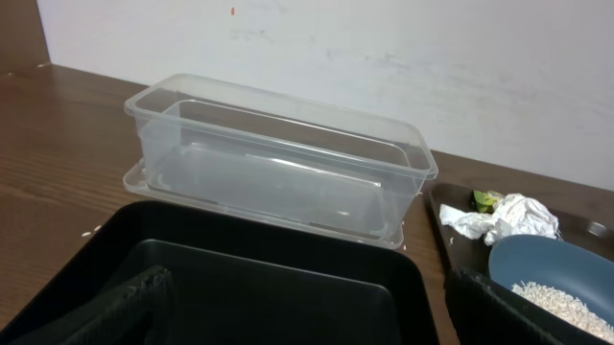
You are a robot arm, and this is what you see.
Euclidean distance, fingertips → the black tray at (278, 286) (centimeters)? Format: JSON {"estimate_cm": 19.9}
